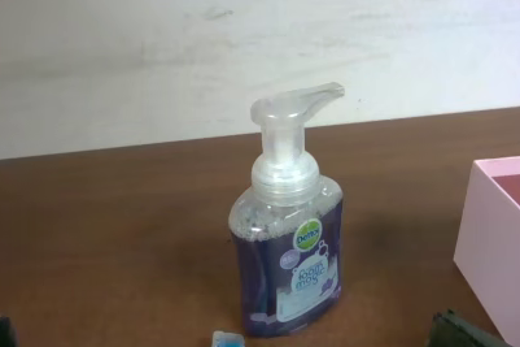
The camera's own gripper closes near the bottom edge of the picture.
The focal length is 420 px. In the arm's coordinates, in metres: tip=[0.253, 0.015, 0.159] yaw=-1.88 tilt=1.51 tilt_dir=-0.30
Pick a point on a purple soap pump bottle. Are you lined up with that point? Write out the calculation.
Purple soap pump bottle: at (285, 212)
Spot straight below the gripper: below the picture
Error right in the picture ≈ 0.029 m
Error up in the picture ≈ 0.148 m
Picture right, in the arm's axes = (cos(yaw), sin(yaw)) = (cos(-1.88), sin(-1.88)) = (-0.304, -0.953)
Picture up, in the arm's axes = (-sin(yaw), cos(yaw)) = (0.953, -0.304)
Move = error right × picture right + error up × picture up = 0.029 × (-0.304, -0.953) + 0.148 × (0.953, -0.304) = (0.132, -0.073) m
Goal = tip + move = (0.253, 0.015) + (0.132, -0.073) = (0.385, -0.058) m
Distance to move = √(0.132² + (-0.073)²) = 0.151 m
Lined up (within 0.02 m)? 0.151 ≥ 0.02, so no
